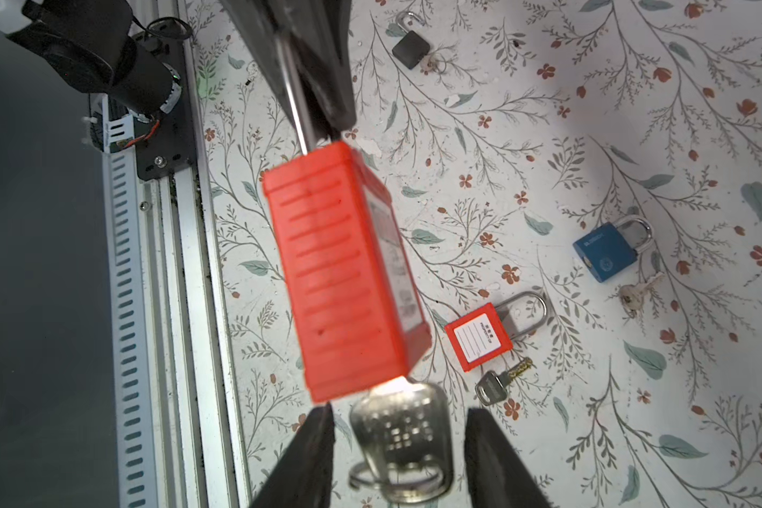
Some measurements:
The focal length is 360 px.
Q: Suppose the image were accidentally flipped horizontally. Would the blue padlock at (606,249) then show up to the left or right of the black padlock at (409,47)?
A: Left.
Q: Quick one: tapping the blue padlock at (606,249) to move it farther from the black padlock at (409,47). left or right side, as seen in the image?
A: Left.
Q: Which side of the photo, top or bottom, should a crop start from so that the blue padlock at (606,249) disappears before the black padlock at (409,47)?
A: Bottom.
